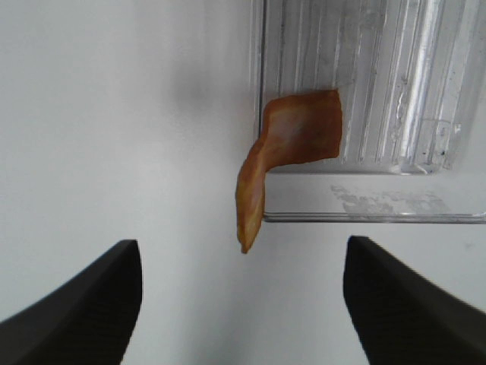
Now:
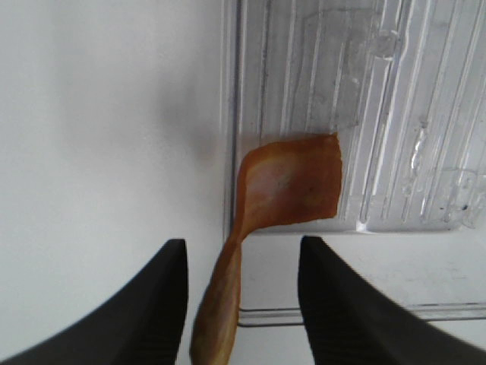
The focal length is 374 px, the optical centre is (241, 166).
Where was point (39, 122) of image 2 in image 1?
[118, 80]
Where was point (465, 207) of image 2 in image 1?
[443, 152]
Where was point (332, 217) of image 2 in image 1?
[336, 157]
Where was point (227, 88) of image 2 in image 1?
[254, 54]
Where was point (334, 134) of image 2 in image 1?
[335, 89]
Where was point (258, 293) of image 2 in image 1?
[278, 204]
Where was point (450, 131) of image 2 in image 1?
[426, 88]
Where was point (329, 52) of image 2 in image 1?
[330, 26]
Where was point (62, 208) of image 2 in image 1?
[130, 148]
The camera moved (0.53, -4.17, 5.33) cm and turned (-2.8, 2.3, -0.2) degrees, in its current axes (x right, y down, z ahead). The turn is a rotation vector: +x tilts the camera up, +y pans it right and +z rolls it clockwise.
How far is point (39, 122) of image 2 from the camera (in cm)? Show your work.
Match in image 1: (118, 80)
Lens distortion: small
Without the rotation = (118, 80) rotated by (2.8, -2.3, 0.2) degrees = (100, 59)
Disparity in y = 59 − 122 = -63 px
Pixels from centre = 59 − 166 = -107 px
Depth = (focal length × move down − pixels from centre × move ahead) / disparity = (374 × (-4.17) − (-107) × 5.33) / (-63) = (-1559.58 − (-570.31)) / (-63) = -989.27 / (-63) = 15.7 cm
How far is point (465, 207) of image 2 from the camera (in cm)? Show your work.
Match in image 1: (443, 152)
Lens distortion: small
Without the rotation = (443, 152) rotated by (2.8, -2.3, 0.2) degrees = (425, 135)
Disparity in y = 135 − 207 = -72 px
Pixels from centre = 135 − 166 = -31 px
Depth = (focal length × move down − pixels from centre × move ahead) / disparity = (374 × (-4.17) − (-31) × 5.33) / (-72) = (-1559.58 − (-165.23)) / (-72) = -1394.35 / (-72) = 19.4 cm
